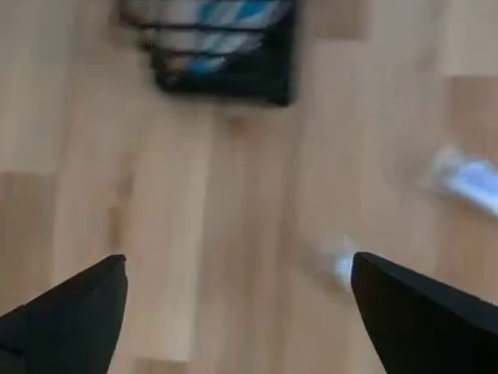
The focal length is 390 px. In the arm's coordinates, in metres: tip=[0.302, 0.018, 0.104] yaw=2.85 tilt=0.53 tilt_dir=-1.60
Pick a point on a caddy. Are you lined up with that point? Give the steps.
Caddy: at (220, 45)
Going straight down, the gripper lands at: (257, 263)
Gap right in the image: about -0.020 m
Gap up in the image: about 0.126 m
Image right, in the arm's axes = (cos(yaw), sin(yaw)) = (cos(2.85), sin(2.85)) = (-0.958, 0.287)
Image up, in the arm's axes = (-sin(yaw), cos(yaw)) = (-0.287, -0.958)
Move = gap right * image right + gap up * image up = -0.020 * (-0.958, 0.287) + 0.126 * (-0.287, -0.958) = (-0.017, -0.126) m
New position = tip + move = (0.302, 0.018) + (-0.017, -0.126) = (0.285, -0.108) m
Length of the move = sqrt((-0.017)^2 + (-0.126)^2) = 0.127 m
Lined up (within 0.02 m)? 0.127 >= 0.02, so no
